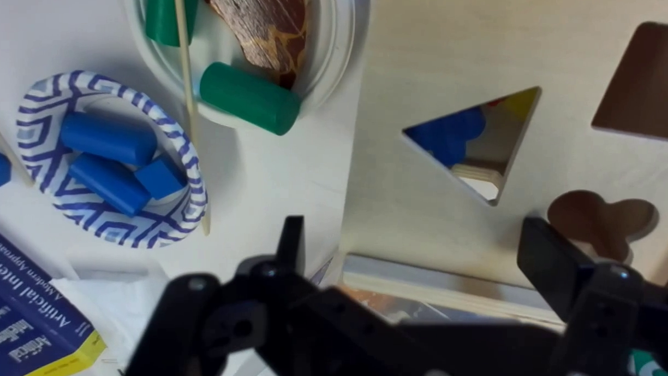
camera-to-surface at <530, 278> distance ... 153 millimeters.
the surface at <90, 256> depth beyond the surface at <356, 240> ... 229 millimeters.
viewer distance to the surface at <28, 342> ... 443 millimeters.
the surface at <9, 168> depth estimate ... 369 millimeters.
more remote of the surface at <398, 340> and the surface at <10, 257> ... The surface at <10, 257>.
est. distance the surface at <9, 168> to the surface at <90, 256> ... 111 millimeters.
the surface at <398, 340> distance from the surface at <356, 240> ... 107 millimeters.
